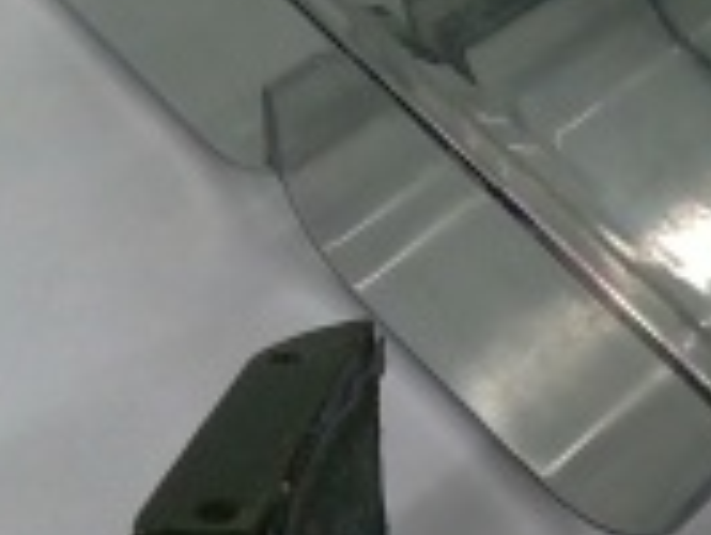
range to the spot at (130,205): 14.9 centimeters
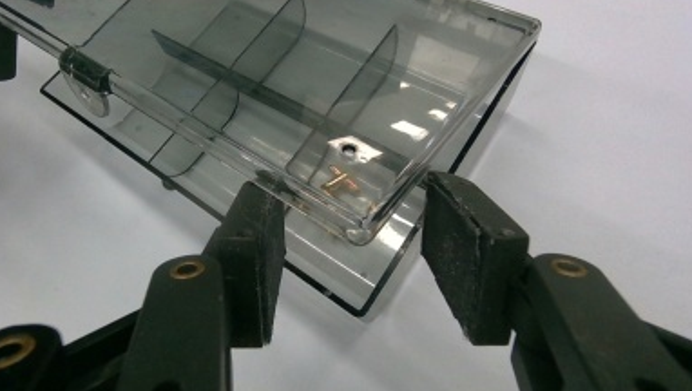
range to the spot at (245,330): 7.4 centimeters
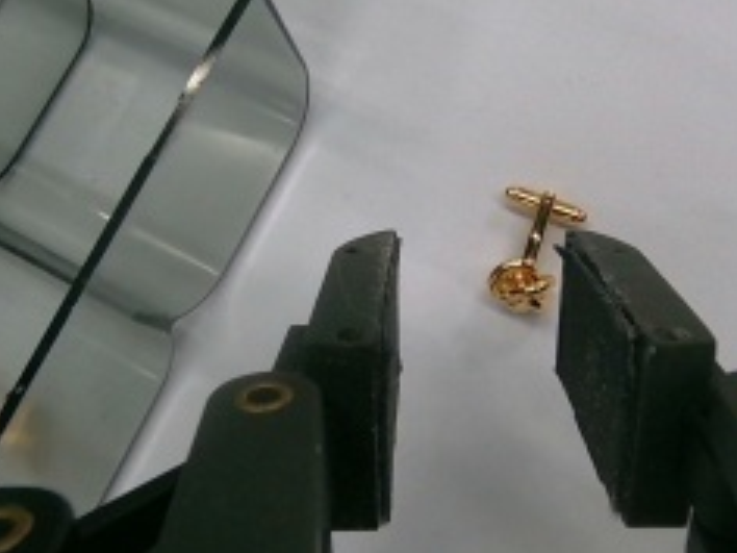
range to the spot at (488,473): 13.5 centimeters
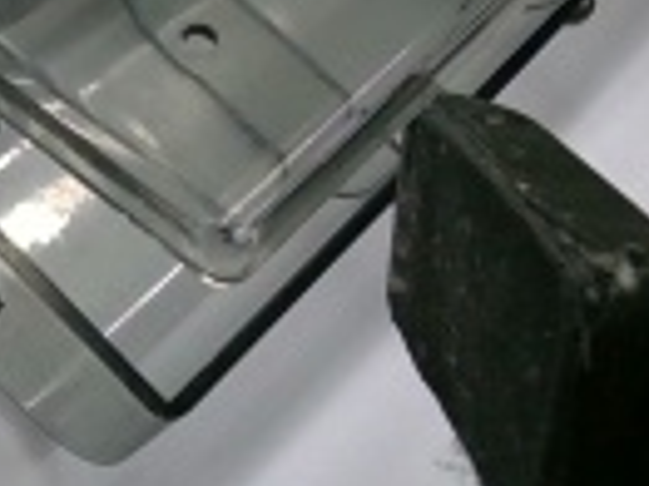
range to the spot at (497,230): 8.4 centimeters
